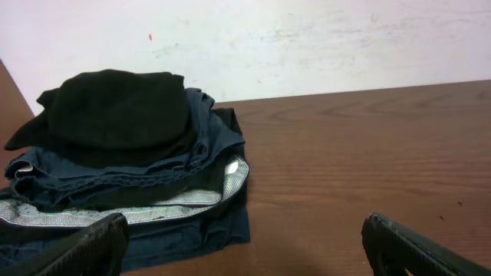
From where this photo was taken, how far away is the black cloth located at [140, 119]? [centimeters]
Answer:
That's 30.9 cm.
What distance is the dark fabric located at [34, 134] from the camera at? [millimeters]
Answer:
Around 275 mm.
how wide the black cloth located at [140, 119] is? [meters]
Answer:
0.183 m
